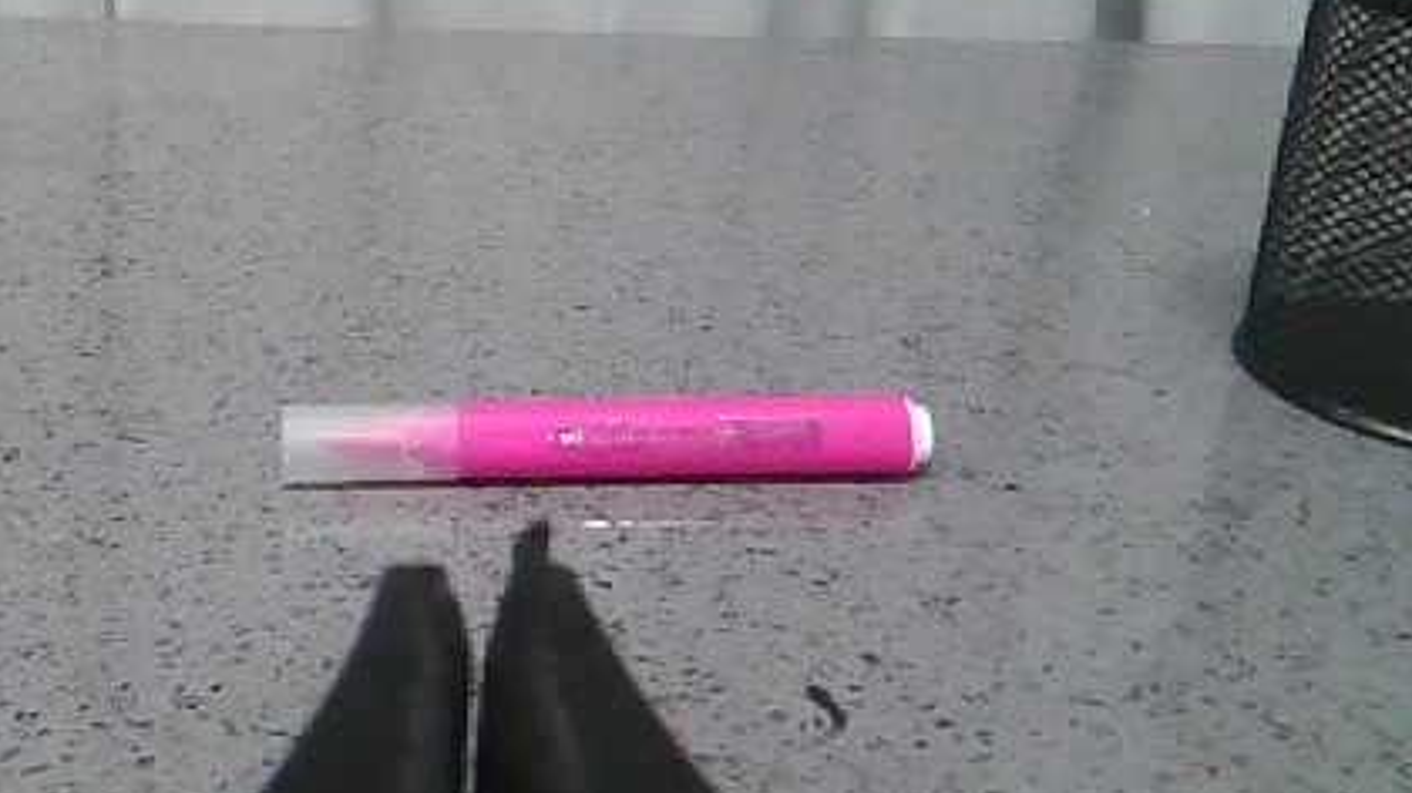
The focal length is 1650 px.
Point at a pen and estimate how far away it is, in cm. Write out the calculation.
Location: (825, 431)
Edge pixels: (283, 444), (932, 433)
Span in pixels = √((932 - 283)² + (444 - 433)²) = 649 px
Physical span ≈ 13.0 cm
Distance = focal length · physical span / span in pixels = 1650 · 13.0 / 649 = 33.1 cm
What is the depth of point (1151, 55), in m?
0.67
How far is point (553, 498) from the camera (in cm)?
32.5
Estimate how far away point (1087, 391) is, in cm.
38.0
